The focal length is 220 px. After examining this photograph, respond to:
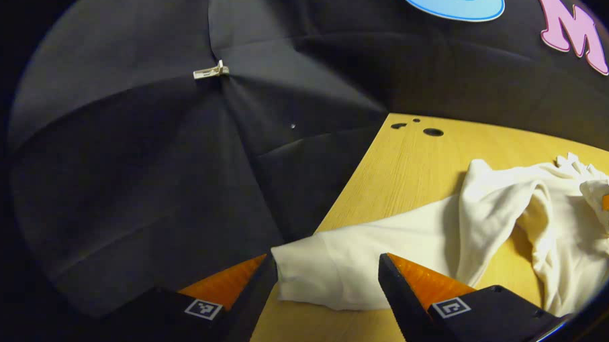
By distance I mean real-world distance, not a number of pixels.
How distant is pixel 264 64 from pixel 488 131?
0.655m

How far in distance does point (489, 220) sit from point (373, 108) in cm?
50.9

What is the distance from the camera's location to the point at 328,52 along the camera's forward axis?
1.636ft

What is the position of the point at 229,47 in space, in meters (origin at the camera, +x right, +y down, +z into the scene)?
(-0.209, -0.365, 0.459)

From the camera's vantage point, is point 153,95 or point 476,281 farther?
point 153,95

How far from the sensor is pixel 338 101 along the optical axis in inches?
22.73

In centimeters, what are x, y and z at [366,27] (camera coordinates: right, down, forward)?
(14.3, -40.5, 40.4)

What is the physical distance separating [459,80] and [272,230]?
0.739 meters

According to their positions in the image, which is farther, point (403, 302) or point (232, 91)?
point (232, 91)

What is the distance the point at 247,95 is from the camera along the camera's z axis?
51.9 centimetres

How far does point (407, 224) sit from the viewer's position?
23.9 centimetres

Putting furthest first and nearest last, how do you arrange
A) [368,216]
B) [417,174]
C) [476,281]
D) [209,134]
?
1. [209,134]
2. [417,174]
3. [368,216]
4. [476,281]

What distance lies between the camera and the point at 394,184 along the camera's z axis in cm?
33.2

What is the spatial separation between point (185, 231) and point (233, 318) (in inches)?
19.46

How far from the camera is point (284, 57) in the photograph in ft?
1.672

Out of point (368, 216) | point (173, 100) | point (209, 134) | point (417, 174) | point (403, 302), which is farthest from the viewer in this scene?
point (209, 134)

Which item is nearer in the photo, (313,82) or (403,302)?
(403,302)

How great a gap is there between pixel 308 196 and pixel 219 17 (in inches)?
26.48

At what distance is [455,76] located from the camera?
0.402 m

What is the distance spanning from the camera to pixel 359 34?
0.428m

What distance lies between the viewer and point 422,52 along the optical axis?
39.8cm

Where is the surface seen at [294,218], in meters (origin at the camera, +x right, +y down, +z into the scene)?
(-0.035, 0.175, 0.687)

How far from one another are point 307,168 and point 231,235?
12.39 inches
